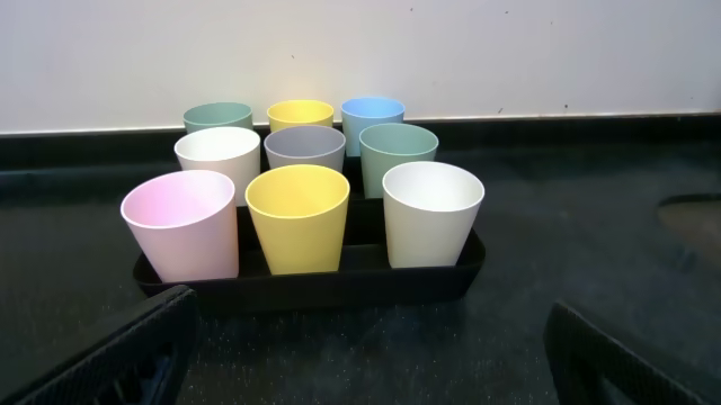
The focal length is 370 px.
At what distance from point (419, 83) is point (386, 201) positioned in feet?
0.827

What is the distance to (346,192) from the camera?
0.849 feet

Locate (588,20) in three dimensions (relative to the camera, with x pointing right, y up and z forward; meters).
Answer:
(0.293, 0.227, 0.448)

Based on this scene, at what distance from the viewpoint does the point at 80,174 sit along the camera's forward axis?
0.453 metres

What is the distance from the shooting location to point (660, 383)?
0.203 ft

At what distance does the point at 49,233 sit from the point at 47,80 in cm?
18.7

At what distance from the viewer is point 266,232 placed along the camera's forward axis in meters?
0.251

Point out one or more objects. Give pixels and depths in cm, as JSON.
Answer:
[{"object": "black tray", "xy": [304, 289], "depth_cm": 27.3}]

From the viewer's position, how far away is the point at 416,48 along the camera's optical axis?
43.6 cm

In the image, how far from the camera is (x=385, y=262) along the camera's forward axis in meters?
0.333

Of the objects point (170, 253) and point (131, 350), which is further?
point (170, 253)

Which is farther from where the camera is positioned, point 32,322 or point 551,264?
point 551,264

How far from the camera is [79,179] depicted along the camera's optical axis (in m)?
0.446

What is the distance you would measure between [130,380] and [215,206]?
0.224 m

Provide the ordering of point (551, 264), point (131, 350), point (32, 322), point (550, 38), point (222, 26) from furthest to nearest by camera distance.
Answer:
1. point (550, 38)
2. point (222, 26)
3. point (551, 264)
4. point (32, 322)
5. point (131, 350)

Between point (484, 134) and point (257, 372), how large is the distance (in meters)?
0.407

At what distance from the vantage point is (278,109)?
39.7 cm

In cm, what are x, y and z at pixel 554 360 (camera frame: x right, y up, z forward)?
(5.2, -4.0, 9.2)
